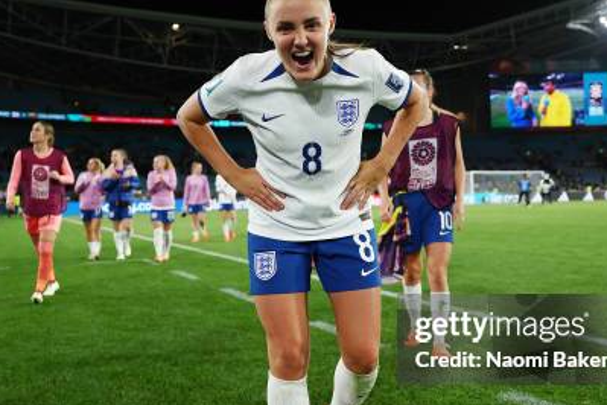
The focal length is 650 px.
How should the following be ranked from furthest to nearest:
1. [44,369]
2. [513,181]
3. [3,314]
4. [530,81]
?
[530,81] → [513,181] → [3,314] → [44,369]

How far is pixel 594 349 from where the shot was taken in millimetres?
4721

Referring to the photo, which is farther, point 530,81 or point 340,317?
point 530,81

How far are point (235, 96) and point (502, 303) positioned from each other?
3.65 m

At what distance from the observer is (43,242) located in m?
8.23

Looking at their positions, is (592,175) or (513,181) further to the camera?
(592,175)

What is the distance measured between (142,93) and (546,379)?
55.0 meters

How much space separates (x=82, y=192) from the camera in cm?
1301

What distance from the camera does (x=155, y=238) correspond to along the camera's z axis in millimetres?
12268

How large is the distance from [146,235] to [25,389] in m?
15.7

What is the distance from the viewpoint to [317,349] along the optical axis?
522 centimetres

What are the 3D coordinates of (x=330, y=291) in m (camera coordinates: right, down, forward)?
(0.12, 0.38, 2.75)

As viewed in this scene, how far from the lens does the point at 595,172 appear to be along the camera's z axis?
58846 mm

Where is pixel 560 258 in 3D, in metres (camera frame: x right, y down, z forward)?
(4.39, 0.95, 10.91)

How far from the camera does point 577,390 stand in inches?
157

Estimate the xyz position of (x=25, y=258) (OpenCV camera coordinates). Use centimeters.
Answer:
(-591, 118, 1375)

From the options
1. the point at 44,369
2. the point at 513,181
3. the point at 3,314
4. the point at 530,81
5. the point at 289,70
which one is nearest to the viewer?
the point at 289,70

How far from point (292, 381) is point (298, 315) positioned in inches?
11.2

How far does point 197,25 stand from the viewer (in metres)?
43.3

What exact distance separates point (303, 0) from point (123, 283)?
777cm

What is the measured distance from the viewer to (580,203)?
1611 inches

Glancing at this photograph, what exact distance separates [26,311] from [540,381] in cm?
579

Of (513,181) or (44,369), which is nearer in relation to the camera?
(44,369)
